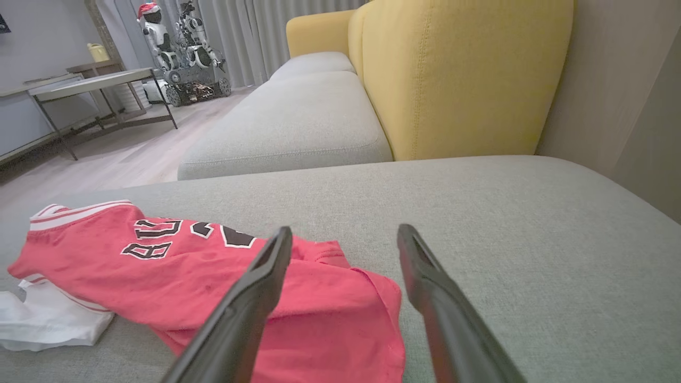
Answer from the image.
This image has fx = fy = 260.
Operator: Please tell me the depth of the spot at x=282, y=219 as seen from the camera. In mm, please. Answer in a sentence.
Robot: Seen from the camera, the spot at x=282, y=219 lies at a depth of 327 millimeters.
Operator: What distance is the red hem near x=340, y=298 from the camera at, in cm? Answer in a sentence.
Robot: The camera is separated from the red hem near x=340, y=298 by 18.7 centimeters.
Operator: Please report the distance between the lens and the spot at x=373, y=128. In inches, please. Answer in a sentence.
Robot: In camera coordinates, the spot at x=373, y=128 has a depth of 27.8 inches.
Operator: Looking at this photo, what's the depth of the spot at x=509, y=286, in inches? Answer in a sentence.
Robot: The distance between the lens and the spot at x=509, y=286 is 9.0 inches.
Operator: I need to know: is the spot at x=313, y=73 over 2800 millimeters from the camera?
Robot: No.
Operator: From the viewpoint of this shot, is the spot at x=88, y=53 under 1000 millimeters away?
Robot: No.
